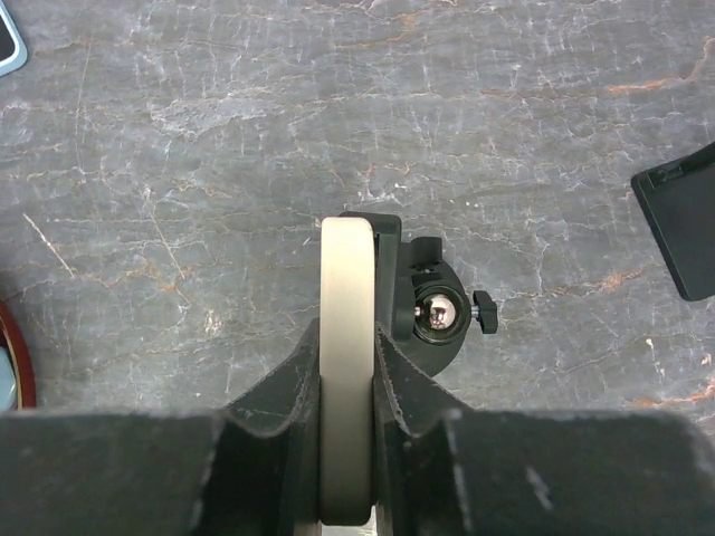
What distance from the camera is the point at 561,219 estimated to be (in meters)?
0.362

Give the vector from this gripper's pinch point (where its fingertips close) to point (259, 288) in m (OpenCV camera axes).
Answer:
(-0.075, -0.005, 0.202)

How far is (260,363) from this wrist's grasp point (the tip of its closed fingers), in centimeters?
21.4

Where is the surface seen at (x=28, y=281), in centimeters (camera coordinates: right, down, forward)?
(-26.3, 1.1, 34.8)

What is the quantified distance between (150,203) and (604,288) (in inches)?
14.96

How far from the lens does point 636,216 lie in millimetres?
364

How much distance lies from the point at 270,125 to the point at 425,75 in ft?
0.458

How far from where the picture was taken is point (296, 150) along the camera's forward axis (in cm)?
36.5

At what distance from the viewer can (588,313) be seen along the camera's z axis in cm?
35.3

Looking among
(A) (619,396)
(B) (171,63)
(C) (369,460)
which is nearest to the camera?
(C) (369,460)

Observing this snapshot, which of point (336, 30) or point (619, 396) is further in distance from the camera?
point (336, 30)

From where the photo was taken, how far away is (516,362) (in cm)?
34.7

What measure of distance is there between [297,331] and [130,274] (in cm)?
14.3

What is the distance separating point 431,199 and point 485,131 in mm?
77

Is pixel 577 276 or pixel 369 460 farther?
pixel 577 276

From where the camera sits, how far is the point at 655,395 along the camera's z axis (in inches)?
13.62

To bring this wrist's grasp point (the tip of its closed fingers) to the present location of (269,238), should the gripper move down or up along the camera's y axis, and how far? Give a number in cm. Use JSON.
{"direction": "up", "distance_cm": 4.6}

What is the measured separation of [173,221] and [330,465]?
0.308 m

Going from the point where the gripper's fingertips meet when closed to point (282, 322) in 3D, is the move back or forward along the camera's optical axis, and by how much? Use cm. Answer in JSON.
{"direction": "forward", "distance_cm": 19.9}

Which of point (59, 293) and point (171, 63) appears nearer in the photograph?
point (59, 293)

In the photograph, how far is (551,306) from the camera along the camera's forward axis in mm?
353

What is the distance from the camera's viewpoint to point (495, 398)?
0.343 m

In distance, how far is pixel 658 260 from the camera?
359mm

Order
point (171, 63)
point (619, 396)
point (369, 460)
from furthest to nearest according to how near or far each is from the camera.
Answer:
point (171, 63) → point (619, 396) → point (369, 460)

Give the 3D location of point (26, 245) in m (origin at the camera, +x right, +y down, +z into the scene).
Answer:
(-0.268, -0.019, 0.351)

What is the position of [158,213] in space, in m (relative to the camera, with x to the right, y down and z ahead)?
(-0.162, -0.045, 0.356)

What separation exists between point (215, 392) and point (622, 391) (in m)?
0.324
